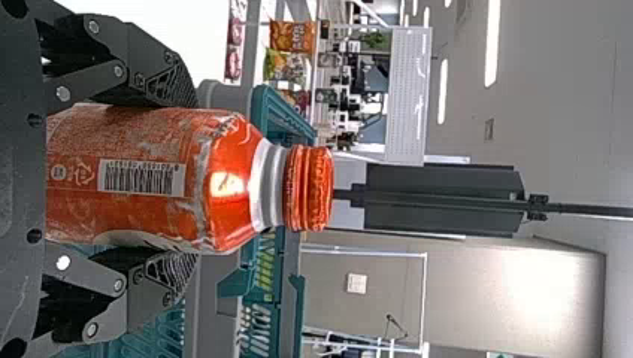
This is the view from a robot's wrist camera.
Operator: Measure the straight-line distance from the basket seen at (297, 309) to point (376, 305).
[A] 1.83 meters
[B] 0.43 meters
[C] 0.70 meters
[D] 1.13 meters
Robot: A
Operator: How much deeper does point (427, 14) sit in the image than point (585, 61)?
[A] 2.21 meters
[B] 4.41 meters
Robot: B
Operator: Give me the depth of the basket seen at (297, 309).
[A] 0.07 meters
[B] 0.28 meters
[C] 0.13 meters
[D] 0.57 meters
Robot: D
